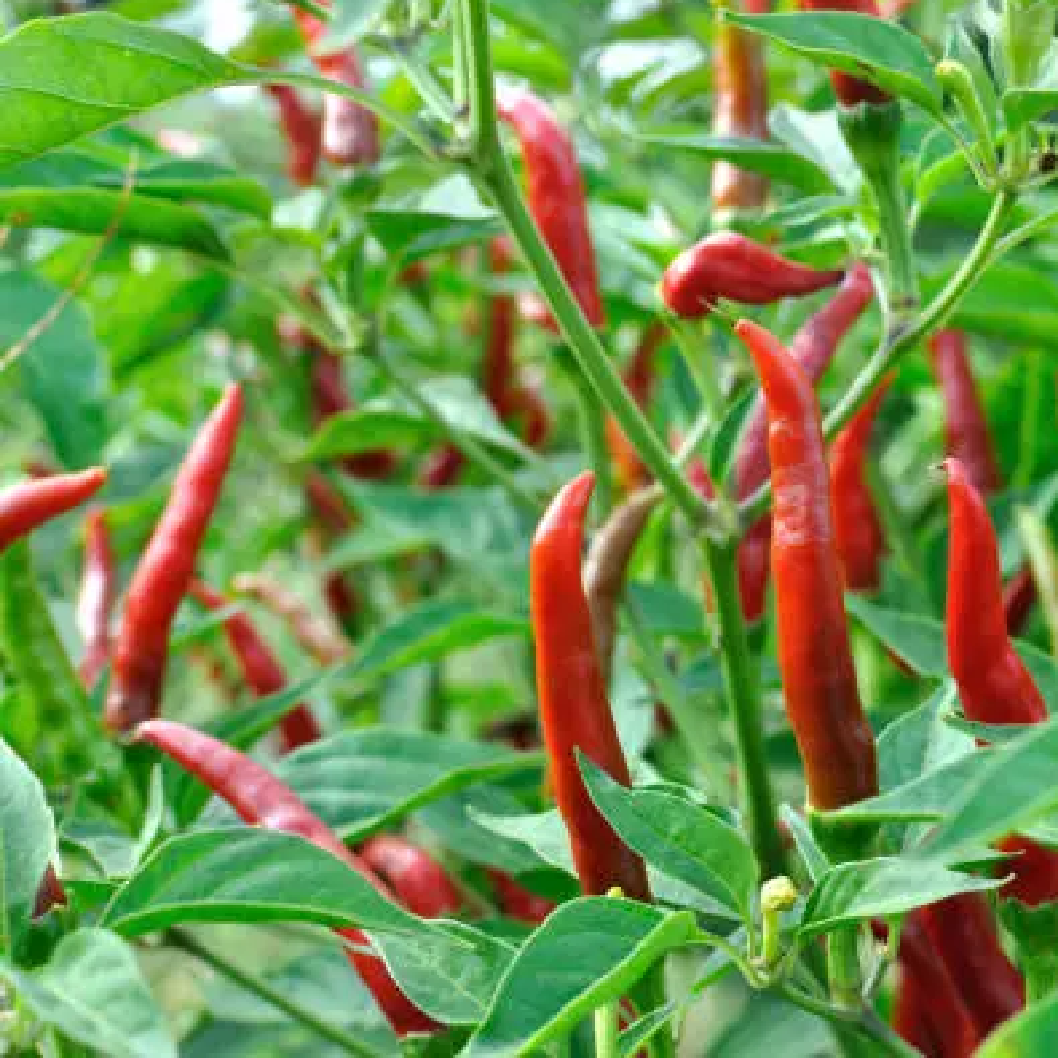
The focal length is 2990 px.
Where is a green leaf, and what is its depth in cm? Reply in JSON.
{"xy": [247, 885], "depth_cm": 39.8}
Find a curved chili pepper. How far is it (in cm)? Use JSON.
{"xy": [810, 590], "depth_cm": 43.8}
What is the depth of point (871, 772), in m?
0.442
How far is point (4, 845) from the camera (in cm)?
40.4
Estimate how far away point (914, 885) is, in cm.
39.7
